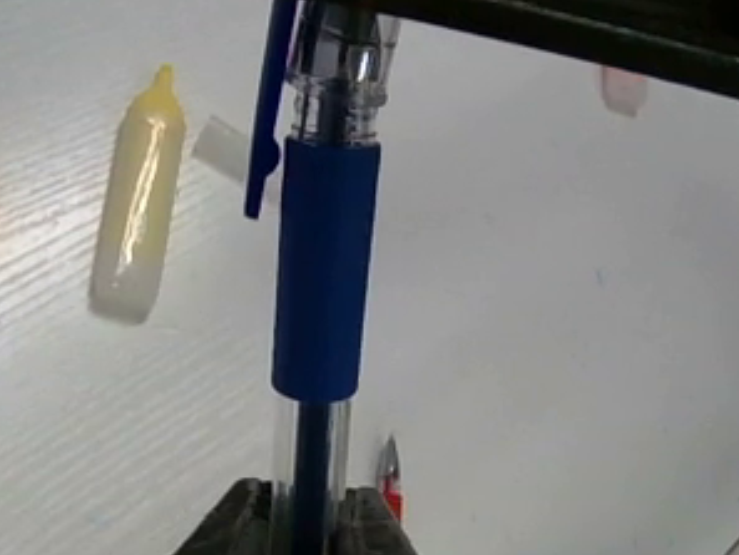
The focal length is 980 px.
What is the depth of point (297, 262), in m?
0.104
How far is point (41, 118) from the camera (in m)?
0.363
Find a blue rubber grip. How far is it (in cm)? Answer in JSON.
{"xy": [329, 182], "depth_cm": 10.0}
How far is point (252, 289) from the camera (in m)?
0.385
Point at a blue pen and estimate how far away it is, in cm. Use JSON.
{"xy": [334, 51], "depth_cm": 9.4}
